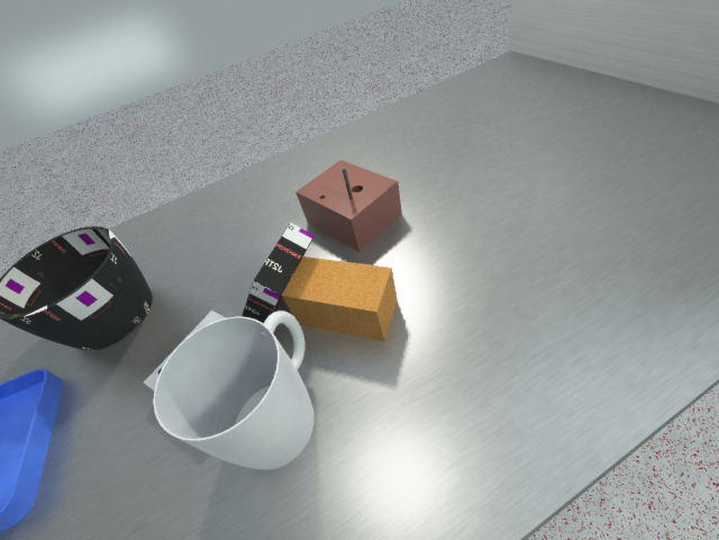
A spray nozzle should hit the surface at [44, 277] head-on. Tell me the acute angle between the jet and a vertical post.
roughly 83°

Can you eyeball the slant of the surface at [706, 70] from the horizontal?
roughly 90°

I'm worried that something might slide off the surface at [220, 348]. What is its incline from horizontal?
roughly 89°

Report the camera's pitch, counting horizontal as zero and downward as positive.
roughly 47°

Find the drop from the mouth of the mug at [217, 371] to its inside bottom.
roughly 4 in

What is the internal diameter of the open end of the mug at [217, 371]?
roughly 3 in

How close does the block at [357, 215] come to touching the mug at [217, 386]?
roughly 6 in

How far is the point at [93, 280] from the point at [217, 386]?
roughly 7 in

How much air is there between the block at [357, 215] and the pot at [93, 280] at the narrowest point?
roughly 8 in

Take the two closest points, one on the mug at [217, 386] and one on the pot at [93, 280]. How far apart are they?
roughly 7 in

